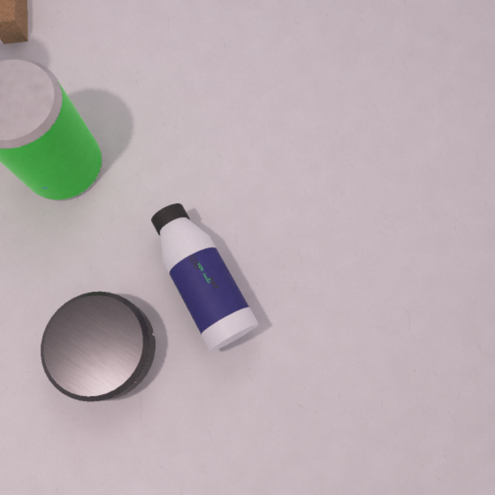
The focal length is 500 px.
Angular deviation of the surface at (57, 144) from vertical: 0 deg
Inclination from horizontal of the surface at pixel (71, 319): 0 deg
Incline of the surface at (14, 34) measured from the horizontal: 90 deg
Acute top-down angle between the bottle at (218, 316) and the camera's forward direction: 28 deg
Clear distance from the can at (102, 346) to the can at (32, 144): 9.7 cm
